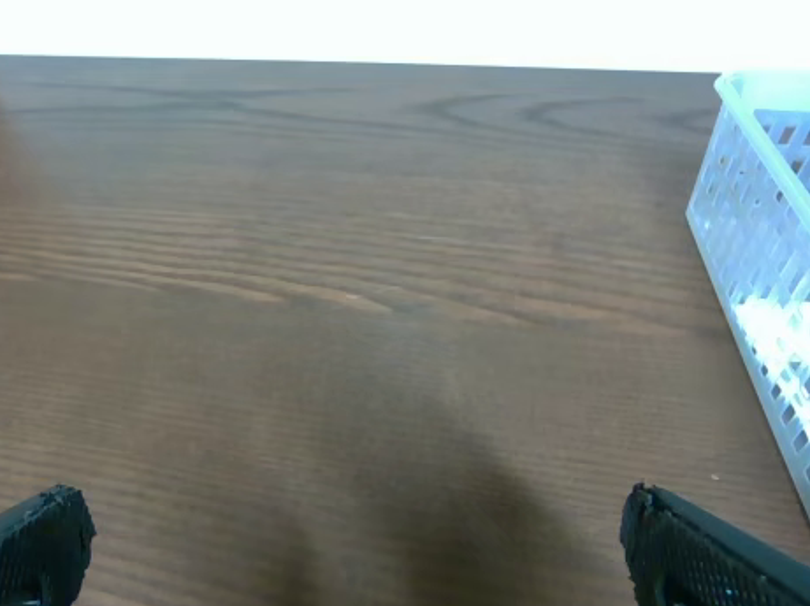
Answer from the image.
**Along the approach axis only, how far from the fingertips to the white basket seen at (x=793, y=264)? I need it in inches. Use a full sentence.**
Projected onto the approach axis, the distance from the fingertips to the white basket seen at (x=793, y=264) comes to 6.1 in.

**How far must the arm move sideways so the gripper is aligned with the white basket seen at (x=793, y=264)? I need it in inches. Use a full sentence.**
The off-center distance of the white basket seen at (x=793, y=264) from the gripper centerline is 7.4 in to the right.

